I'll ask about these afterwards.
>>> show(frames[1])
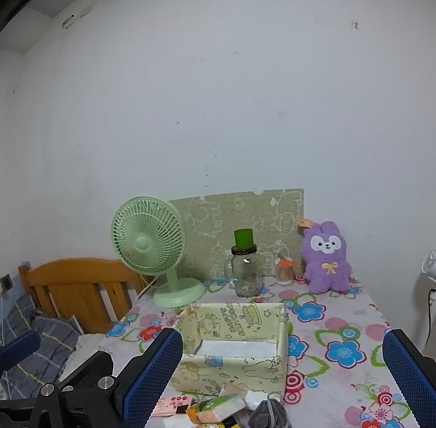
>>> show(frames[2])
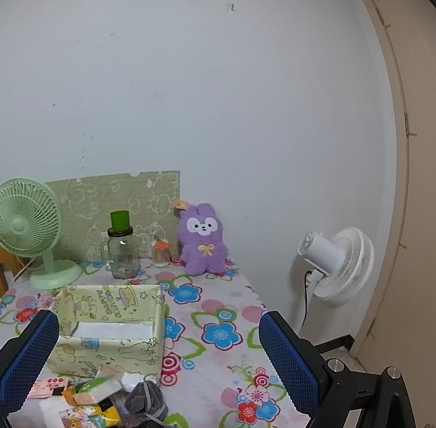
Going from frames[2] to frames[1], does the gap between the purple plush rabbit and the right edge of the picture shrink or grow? shrink
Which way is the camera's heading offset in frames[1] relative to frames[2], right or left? left
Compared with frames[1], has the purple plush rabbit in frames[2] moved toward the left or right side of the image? left
